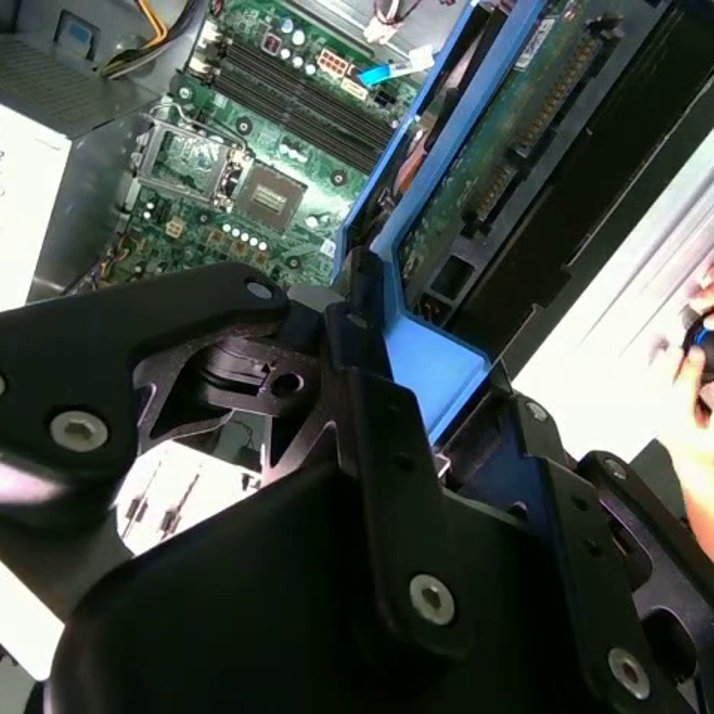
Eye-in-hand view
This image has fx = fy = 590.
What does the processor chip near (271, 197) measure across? It measures about 4.3 centimeters.
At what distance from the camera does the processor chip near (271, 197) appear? 43.5 centimeters, roughly.
